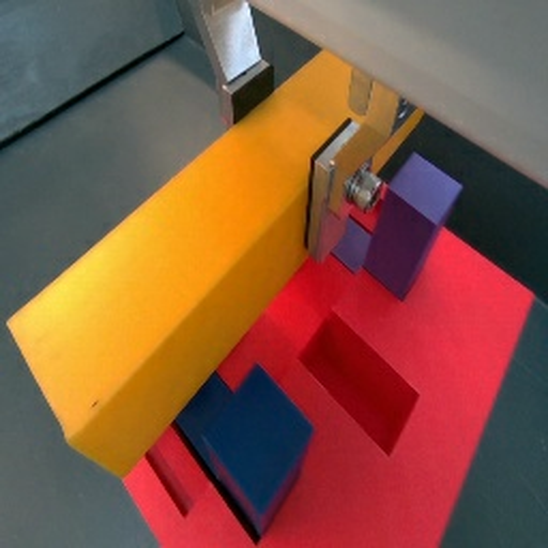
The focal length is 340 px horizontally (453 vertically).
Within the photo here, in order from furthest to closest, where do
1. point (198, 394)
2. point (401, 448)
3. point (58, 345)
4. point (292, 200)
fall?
1. point (198, 394)
2. point (401, 448)
3. point (292, 200)
4. point (58, 345)

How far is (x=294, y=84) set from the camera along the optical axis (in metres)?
0.14

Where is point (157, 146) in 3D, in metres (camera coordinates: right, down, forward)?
(-0.117, -0.101, 0.354)

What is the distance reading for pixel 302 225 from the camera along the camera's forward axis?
126 millimetres

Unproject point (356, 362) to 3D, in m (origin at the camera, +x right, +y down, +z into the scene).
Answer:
(0.058, 0.044, 0.217)

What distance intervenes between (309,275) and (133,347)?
160 millimetres

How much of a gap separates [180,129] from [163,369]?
312 mm

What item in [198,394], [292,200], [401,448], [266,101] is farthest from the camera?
[198,394]

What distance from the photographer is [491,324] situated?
0.672ft

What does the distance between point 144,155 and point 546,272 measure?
375 millimetres

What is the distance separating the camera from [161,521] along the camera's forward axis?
156 mm

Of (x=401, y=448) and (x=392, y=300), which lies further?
(x=392, y=300)

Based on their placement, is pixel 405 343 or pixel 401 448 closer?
pixel 401 448

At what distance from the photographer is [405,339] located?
0.657ft

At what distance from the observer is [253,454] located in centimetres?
11.9

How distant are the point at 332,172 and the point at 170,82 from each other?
36.4cm

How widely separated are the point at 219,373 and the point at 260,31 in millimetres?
289

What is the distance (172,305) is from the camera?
92mm

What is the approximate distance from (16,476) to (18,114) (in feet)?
0.94

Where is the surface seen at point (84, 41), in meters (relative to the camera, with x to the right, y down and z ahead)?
(-0.213, -0.203, 0.384)

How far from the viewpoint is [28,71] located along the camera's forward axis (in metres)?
0.36

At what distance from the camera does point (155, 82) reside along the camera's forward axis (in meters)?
0.40

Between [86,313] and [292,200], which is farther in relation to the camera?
[292,200]
